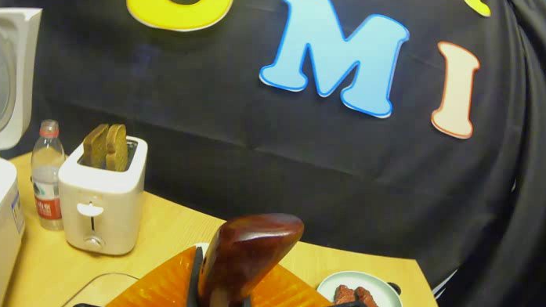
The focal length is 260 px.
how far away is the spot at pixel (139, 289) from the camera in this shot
3.2 inches
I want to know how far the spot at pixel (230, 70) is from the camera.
21.4 inches
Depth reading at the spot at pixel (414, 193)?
25.2 inches
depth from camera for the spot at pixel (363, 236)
26.2 inches
